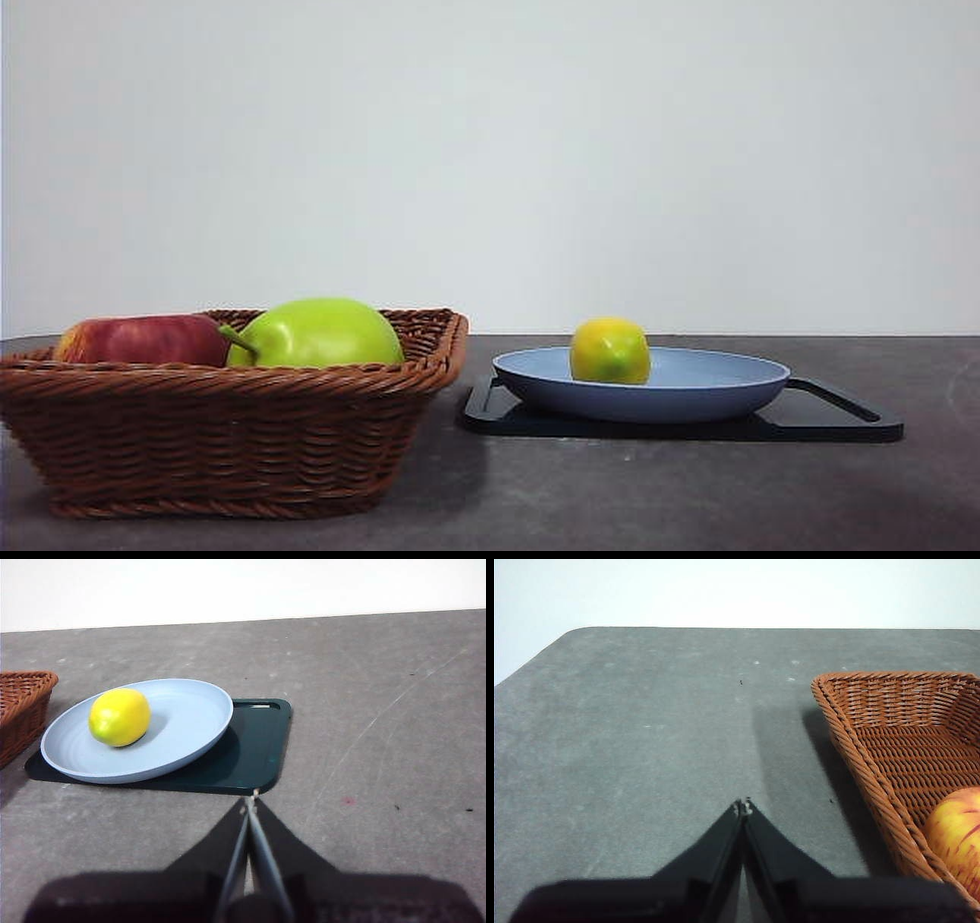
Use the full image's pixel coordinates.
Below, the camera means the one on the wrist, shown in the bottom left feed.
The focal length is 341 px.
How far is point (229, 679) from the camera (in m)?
0.502
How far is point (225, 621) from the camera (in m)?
0.741
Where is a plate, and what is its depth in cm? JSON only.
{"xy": [190, 722], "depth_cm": 38.9}
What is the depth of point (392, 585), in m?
0.651
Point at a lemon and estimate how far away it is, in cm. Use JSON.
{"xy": [118, 715], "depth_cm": 33.5}
